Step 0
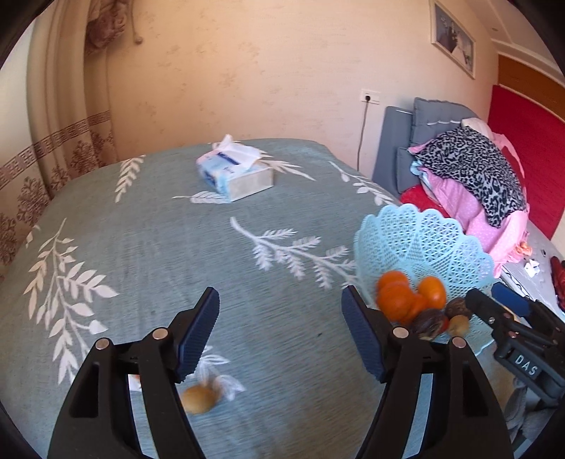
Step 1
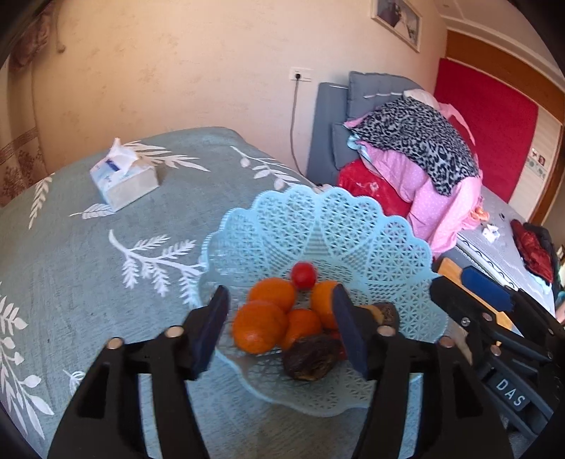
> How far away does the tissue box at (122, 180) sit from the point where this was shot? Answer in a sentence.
From the lens, the tissue box at (122, 180) is about 24.9 cm away.
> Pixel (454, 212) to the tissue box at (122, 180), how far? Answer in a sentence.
The 3D distance between pixel (454, 212) and the tissue box at (122, 180) comes to 126.3 cm.
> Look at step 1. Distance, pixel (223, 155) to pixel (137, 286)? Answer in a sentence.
The 3D distance between pixel (223, 155) and pixel (137, 286) comes to 31.2 cm.
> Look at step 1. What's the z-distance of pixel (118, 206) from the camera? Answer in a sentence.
The distance from the camera to pixel (118, 206) is 25.9 cm.
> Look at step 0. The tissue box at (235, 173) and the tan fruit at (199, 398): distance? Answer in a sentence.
Measured in 3D, the distance from the tissue box at (235, 173) to the tan fruit at (199, 398) is 30.5 cm.
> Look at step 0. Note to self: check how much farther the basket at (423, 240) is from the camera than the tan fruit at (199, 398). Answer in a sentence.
The difference in camera distance, the basket at (423, 240) minus the tan fruit at (199, 398), is 14.4 cm.
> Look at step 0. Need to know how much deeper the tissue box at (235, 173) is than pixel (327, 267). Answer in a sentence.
The extra depth of the tissue box at (235, 173) over pixel (327, 267) is 7.2 cm.
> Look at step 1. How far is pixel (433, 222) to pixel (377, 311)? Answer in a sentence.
As the crow flies, pixel (433, 222) to pixel (377, 311) is 109.6 cm.
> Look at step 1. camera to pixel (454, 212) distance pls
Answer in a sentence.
Relative to the camera, pixel (454, 212) sits at a depth of 84.1 cm.
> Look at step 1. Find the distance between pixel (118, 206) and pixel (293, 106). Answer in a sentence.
The actual distance between pixel (118, 206) and pixel (293, 106) is close to 131.8 cm.
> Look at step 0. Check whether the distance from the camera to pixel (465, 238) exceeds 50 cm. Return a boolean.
false
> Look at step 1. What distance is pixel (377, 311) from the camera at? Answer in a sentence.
The z-distance from the camera to pixel (377, 311) is 15.2 cm.
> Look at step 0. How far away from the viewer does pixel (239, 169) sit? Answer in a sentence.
The photo places pixel (239, 169) at a depth of 33.7 cm.
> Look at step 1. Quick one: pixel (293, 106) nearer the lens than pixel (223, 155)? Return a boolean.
false
